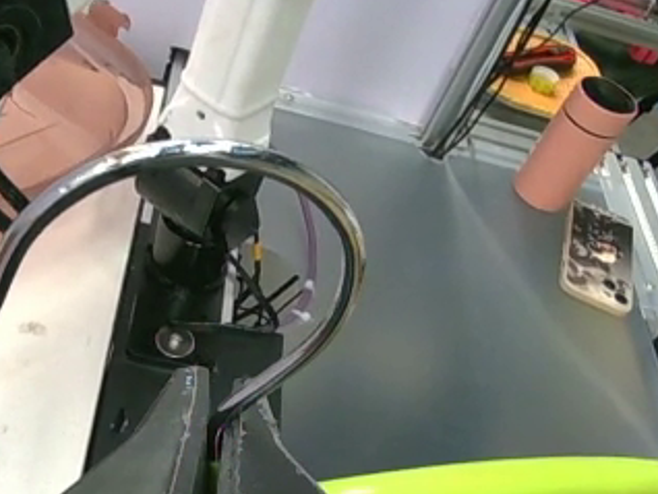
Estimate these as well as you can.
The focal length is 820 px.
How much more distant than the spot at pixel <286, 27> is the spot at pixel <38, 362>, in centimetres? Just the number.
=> 9.0
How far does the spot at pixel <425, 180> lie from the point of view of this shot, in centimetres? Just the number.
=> 87.3
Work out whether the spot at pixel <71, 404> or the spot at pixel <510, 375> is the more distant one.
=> spot at pixel <510, 375>
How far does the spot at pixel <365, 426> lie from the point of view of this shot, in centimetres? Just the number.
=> 63.3
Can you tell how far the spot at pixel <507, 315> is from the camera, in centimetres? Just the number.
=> 77.5
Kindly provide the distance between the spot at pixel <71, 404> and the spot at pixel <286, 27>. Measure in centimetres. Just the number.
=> 29.5
